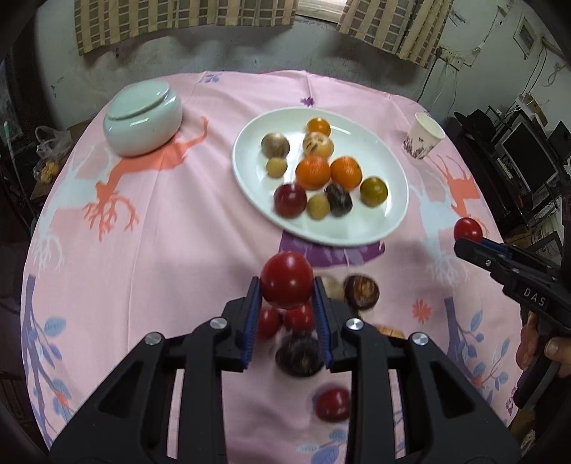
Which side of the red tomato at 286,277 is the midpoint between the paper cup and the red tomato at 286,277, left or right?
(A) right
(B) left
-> A
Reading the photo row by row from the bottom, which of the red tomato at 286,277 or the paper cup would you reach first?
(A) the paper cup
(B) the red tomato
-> B
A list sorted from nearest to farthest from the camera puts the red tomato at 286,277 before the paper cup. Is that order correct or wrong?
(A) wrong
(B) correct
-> B
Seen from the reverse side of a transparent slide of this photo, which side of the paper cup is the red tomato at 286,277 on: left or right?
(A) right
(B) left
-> A
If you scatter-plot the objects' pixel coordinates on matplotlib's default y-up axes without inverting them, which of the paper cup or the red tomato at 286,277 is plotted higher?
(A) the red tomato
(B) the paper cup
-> A
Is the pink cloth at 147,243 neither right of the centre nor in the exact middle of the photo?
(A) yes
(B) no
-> A
